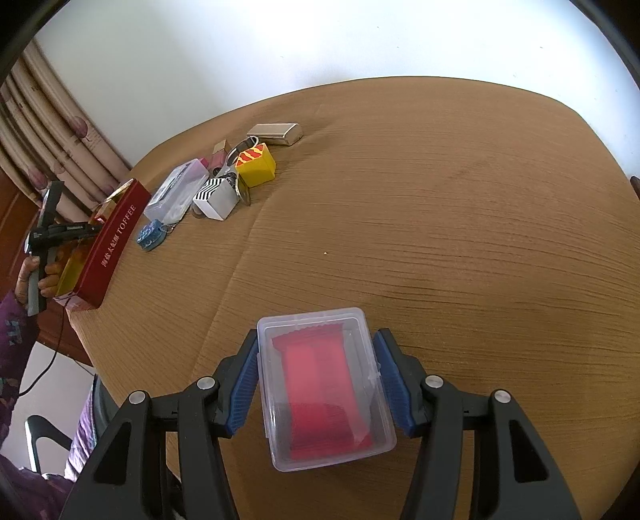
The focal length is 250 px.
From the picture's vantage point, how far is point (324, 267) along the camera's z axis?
156 millimetres

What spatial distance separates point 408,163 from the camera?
7.27 inches

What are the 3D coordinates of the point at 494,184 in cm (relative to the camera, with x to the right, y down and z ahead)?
(13.4, -6.7, 14.6)

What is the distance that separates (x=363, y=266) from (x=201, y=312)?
12.4cm

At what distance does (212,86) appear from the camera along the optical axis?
0.448 metres

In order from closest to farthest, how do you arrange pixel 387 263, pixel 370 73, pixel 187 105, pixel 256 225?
pixel 387 263, pixel 256 225, pixel 370 73, pixel 187 105

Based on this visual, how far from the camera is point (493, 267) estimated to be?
0.386 ft

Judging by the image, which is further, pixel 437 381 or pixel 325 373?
pixel 325 373

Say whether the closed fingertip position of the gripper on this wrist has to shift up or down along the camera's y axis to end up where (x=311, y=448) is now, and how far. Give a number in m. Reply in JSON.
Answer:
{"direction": "down", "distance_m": 0.031}

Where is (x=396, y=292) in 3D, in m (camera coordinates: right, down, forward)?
(0.042, 0.011, 0.132)

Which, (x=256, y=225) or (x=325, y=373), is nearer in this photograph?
(x=325, y=373)

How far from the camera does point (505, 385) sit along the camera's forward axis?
8.6cm

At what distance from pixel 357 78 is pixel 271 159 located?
1.040 ft

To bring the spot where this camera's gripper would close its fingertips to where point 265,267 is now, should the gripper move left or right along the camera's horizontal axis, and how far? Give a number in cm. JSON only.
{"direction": "left", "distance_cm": 4.0}

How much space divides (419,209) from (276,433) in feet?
0.508

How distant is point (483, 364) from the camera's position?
9.6 cm

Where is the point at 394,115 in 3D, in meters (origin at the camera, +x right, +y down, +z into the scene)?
(0.087, -0.182, 0.237)

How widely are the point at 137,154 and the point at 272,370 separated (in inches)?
45.04

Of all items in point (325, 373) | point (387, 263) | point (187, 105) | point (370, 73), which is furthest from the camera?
point (187, 105)

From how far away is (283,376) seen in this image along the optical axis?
0.309 feet

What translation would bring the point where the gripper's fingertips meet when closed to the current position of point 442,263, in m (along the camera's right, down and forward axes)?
(0.070, -0.042, 0.002)

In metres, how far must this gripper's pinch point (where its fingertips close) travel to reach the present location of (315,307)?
0.021

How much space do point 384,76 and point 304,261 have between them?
417 millimetres

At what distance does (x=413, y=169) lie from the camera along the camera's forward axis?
179mm

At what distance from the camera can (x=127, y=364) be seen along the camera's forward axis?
0.173 m

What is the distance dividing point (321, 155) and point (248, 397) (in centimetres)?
22.1

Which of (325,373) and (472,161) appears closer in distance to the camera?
(325,373)
